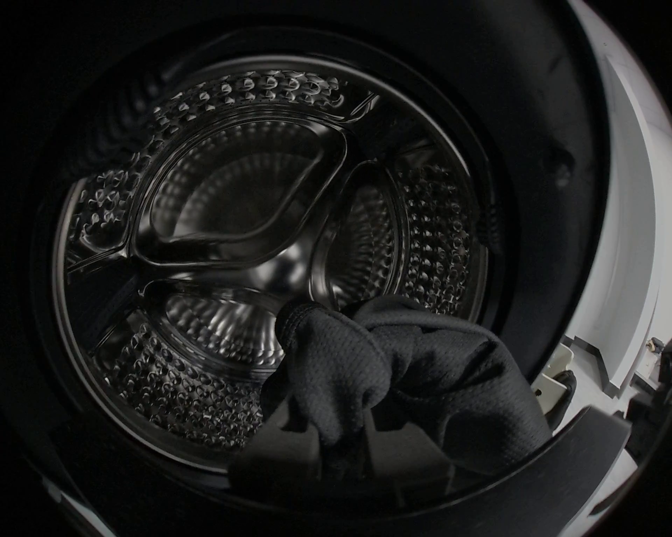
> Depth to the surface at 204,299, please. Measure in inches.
I'd say 9.9 in.
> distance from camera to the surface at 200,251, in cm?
Maybe 23.0 cm.
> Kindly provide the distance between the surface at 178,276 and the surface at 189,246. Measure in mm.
It's about 55 mm.
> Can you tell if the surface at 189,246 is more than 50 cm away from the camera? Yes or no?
no
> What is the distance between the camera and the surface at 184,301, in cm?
The camera is 24.2 cm from the surface at 184,301.
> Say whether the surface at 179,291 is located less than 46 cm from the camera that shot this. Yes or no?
yes
